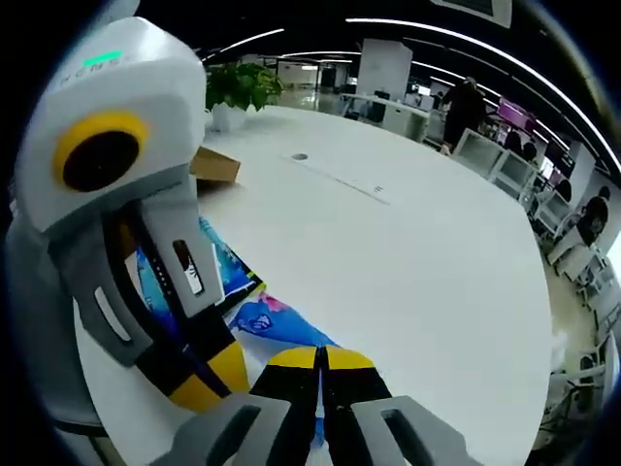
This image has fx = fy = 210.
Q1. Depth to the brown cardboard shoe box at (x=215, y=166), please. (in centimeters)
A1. 29.5

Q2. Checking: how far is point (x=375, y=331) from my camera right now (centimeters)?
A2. 19.6

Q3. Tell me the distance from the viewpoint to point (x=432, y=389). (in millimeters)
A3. 149

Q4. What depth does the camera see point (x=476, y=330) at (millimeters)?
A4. 194

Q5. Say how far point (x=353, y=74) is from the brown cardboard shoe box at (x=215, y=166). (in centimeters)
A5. 598.3

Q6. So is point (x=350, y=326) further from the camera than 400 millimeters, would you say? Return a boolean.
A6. False

